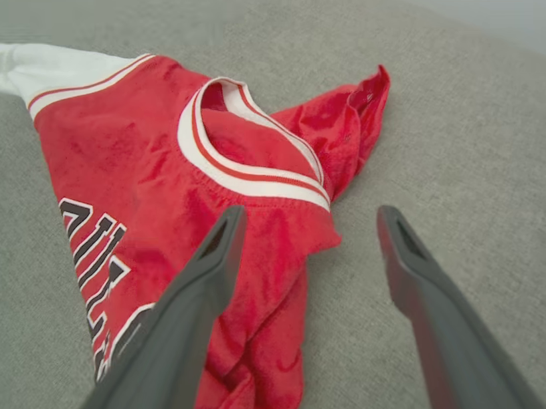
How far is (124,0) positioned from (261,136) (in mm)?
284

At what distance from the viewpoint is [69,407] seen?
196 millimetres

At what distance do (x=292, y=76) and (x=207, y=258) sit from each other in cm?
21.9

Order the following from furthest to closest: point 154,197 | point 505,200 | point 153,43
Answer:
point 153,43 > point 505,200 > point 154,197

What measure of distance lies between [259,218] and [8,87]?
0.241m

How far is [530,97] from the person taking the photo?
9.29 inches

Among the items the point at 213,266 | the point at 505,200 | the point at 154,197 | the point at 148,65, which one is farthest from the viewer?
the point at 148,65

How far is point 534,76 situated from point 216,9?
0.302 metres

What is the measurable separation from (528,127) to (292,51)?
200 millimetres

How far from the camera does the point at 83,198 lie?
22.1 centimetres

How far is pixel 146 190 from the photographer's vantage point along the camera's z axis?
18.1 cm

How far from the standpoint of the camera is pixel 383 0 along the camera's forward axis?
0.321 m

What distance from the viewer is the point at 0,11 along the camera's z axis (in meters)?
0.383

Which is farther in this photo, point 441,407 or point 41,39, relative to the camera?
point 41,39

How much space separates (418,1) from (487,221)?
420mm

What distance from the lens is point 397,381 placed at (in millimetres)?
164

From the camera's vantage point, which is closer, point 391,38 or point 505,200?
point 505,200

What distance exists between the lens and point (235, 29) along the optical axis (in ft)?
1.000

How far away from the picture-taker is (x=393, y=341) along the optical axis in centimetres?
17.1

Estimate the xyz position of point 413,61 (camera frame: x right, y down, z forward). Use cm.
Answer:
(12.0, -12.3, 26.5)

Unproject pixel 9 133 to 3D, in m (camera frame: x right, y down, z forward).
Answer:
(-0.218, -0.059, 0.285)

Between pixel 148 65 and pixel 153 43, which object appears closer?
pixel 148 65

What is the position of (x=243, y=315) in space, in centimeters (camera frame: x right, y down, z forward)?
(-1.3, 5.1, 15.3)
